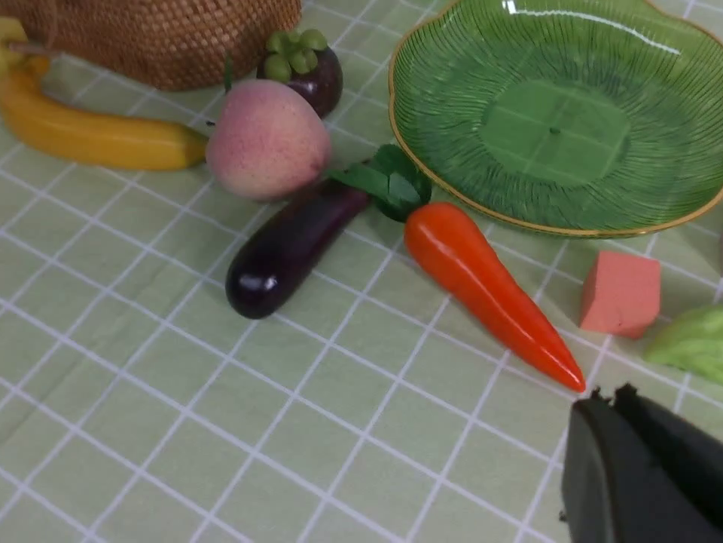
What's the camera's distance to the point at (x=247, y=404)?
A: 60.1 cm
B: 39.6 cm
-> B
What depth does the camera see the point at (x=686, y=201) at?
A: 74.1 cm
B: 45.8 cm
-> B
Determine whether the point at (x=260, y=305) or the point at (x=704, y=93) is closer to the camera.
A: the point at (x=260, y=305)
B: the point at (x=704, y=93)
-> A
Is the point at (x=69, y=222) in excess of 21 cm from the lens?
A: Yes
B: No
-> A
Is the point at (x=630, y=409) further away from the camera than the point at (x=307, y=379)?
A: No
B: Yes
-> A
